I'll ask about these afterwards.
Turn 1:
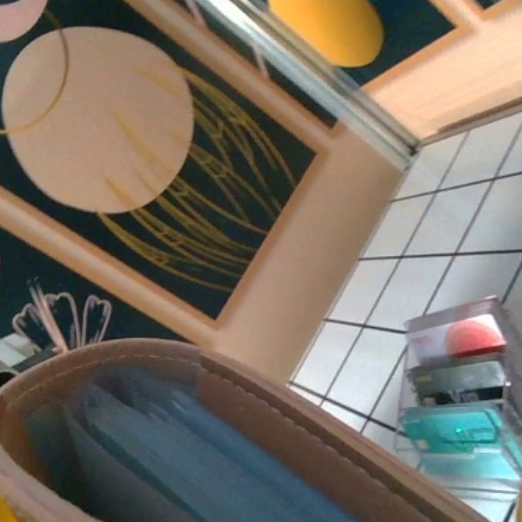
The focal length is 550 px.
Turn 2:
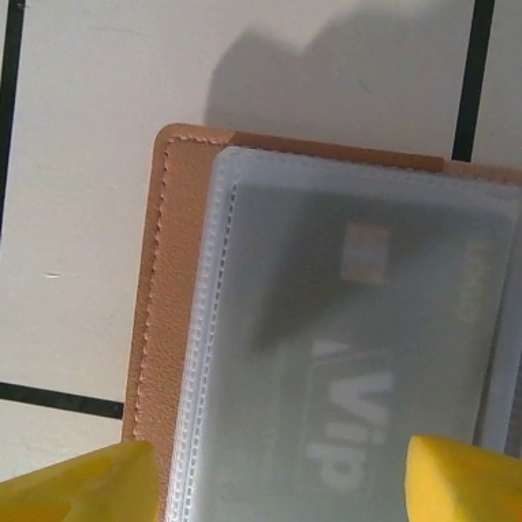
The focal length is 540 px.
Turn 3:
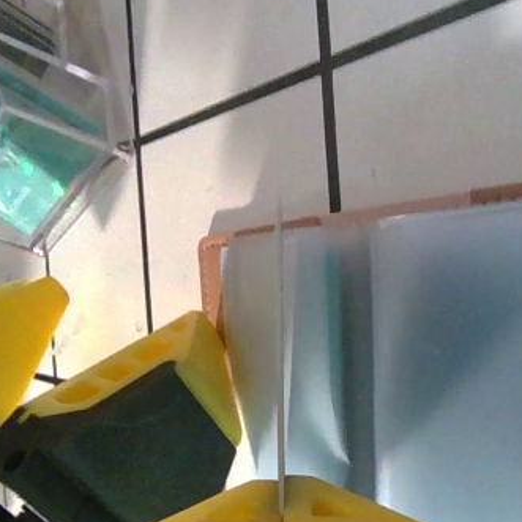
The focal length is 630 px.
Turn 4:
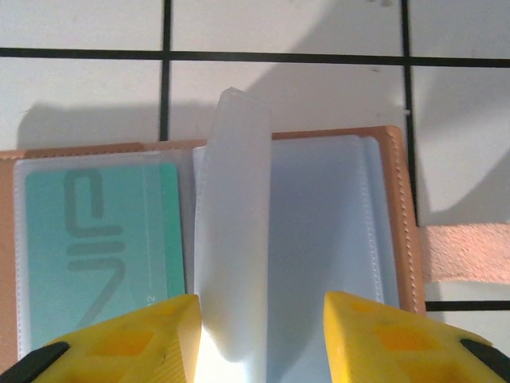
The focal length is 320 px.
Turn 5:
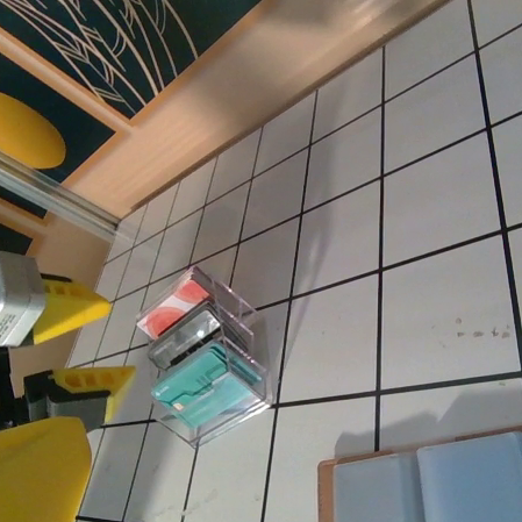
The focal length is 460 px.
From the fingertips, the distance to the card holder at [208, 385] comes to 12.6 inches.
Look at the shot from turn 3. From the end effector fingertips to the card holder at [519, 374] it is 2.1 inches.
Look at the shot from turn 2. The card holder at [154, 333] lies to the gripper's left.
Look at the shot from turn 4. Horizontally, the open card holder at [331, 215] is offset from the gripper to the right.
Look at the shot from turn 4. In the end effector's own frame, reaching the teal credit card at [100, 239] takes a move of 2.3 inches left, 0.3 inches up and 1.0 inches forward.
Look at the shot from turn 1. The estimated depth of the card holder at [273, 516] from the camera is 2.9 inches.
